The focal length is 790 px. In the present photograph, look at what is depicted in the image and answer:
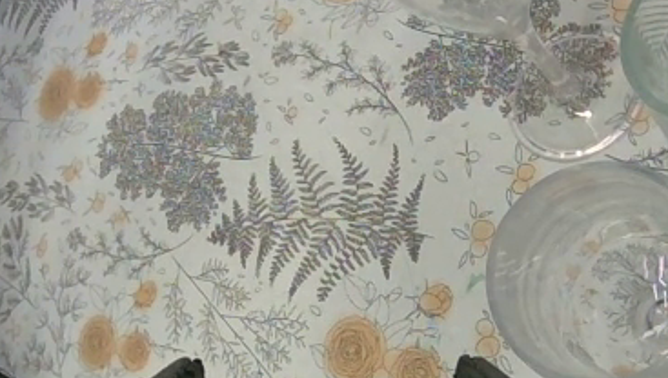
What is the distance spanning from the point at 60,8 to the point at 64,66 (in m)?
0.059

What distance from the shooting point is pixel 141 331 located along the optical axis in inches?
20.88

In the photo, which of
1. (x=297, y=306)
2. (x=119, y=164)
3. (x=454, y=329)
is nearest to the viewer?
(x=454, y=329)

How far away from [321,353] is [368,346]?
3.2 centimetres

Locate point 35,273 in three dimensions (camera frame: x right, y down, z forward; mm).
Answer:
(-234, 67, 612)

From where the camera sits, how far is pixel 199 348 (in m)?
0.497

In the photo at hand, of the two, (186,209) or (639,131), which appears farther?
(186,209)

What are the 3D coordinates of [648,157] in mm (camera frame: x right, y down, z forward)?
(148, -14, 373)

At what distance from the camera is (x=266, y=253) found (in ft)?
1.598

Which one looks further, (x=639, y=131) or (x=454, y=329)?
(x=454, y=329)

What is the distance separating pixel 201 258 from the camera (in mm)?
516

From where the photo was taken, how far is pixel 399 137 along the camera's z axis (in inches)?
17.95

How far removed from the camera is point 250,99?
53.0 centimetres

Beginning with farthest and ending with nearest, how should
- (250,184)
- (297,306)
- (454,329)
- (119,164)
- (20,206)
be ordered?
(20,206)
(119,164)
(250,184)
(297,306)
(454,329)

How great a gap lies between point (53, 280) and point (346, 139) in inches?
10.65

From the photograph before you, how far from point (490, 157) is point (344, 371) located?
0.142 meters

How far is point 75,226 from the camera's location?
1.961ft

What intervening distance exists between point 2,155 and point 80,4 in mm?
144

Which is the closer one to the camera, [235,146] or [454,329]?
[454,329]

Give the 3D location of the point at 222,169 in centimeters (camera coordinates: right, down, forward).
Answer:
(-7.4, -1.1, 52.7)

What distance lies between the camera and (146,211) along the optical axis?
55.8cm

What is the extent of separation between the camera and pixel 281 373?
17.98 inches

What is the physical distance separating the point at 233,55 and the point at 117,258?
0.543 feet
